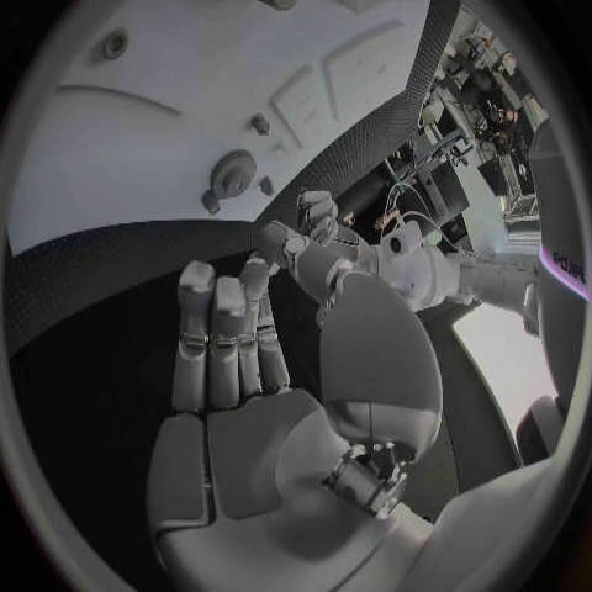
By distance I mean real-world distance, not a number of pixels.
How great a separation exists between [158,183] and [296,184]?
28.5 centimetres

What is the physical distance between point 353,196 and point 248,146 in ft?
4.346

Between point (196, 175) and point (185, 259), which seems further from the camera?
point (185, 259)

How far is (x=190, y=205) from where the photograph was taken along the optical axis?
0.179 meters

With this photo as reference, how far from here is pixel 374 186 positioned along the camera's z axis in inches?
44.87

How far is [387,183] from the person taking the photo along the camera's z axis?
1.116m

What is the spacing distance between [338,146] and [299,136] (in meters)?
0.141

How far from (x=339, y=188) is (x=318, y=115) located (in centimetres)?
41.6

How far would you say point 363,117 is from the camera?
0.720 feet

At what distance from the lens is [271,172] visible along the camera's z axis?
9.33 inches

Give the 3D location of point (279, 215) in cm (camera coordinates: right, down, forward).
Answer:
(-3.3, -17.7, 43.9)

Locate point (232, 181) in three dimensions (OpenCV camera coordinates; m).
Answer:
(-0.069, -0.106, 0.171)

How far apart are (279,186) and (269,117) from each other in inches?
6.06

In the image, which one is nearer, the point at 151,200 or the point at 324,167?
the point at 151,200

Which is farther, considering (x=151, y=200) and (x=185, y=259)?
(x=185, y=259)

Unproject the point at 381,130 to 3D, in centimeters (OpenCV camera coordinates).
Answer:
(21.8, -32.0, 29.1)

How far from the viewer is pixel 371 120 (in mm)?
239

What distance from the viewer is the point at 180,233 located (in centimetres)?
21.5

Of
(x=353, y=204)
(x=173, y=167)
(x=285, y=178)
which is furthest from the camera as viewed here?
(x=353, y=204)

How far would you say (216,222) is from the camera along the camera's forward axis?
0.875 ft

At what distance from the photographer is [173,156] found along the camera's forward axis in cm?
10.8

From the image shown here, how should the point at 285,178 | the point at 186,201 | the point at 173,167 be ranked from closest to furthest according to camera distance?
the point at 173,167
the point at 186,201
the point at 285,178

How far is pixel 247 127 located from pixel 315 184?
0.966 feet
